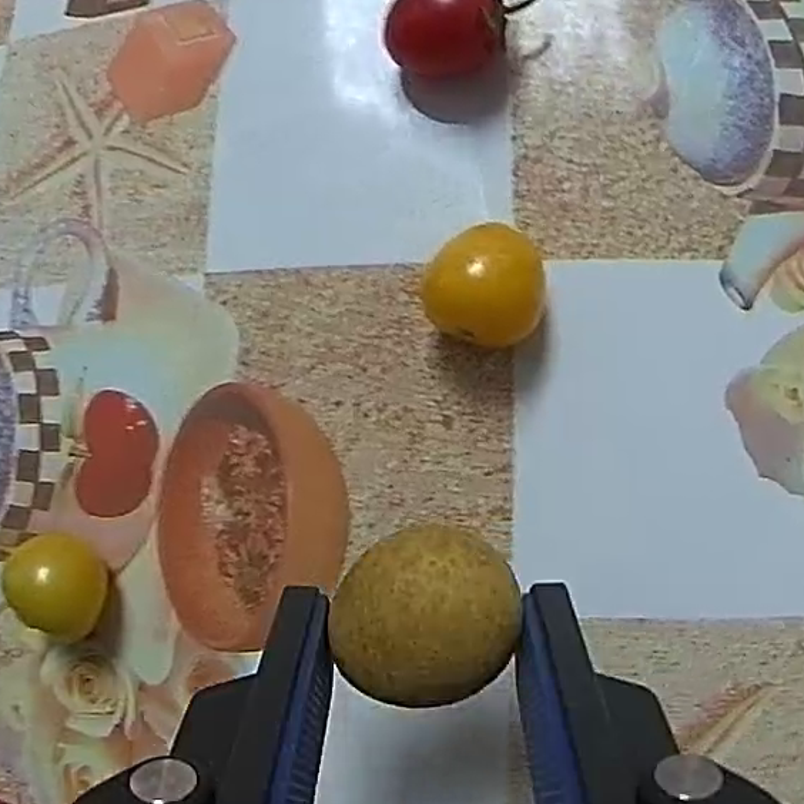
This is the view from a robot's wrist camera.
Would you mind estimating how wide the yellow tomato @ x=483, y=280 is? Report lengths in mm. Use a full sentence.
In reality, the yellow tomato @ x=483, y=280 is 20 millimetres wide.
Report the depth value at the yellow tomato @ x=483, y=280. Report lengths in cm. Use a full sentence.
The yellow tomato @ x=483, y=280 is at a depth of 14 centimetres.
